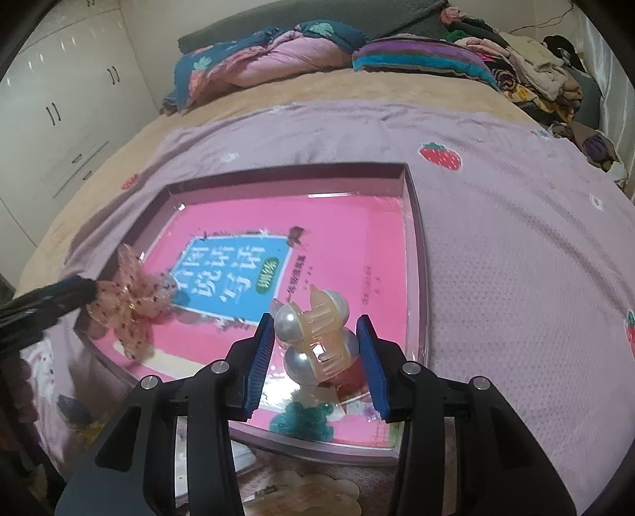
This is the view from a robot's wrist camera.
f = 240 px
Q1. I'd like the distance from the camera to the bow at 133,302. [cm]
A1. About 17.5 cm

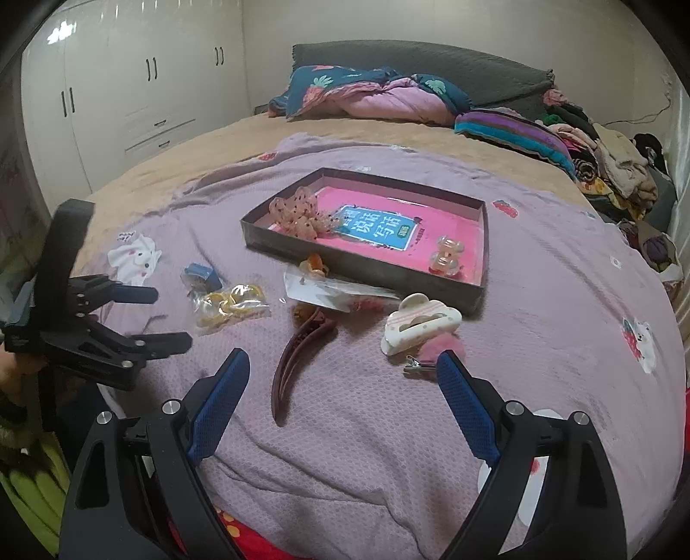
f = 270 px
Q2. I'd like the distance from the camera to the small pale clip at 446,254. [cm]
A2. About 28.6 cm

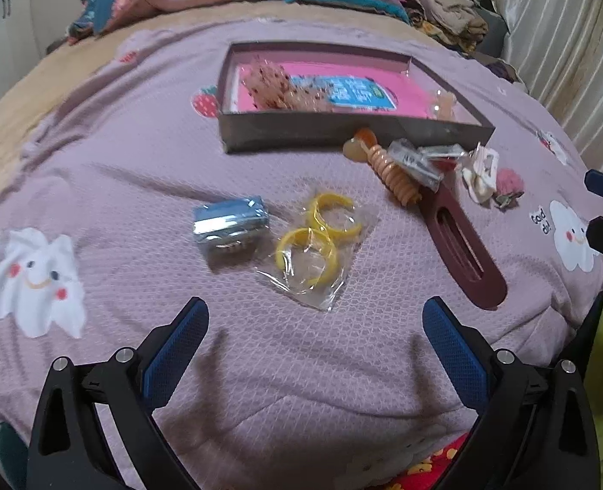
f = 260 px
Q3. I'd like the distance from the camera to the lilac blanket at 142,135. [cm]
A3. About 21.5 cm

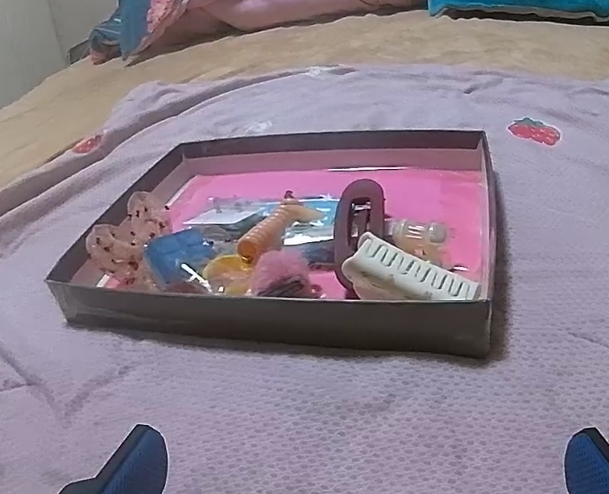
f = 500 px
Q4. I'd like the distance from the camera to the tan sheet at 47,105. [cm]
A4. About 116.4 cm

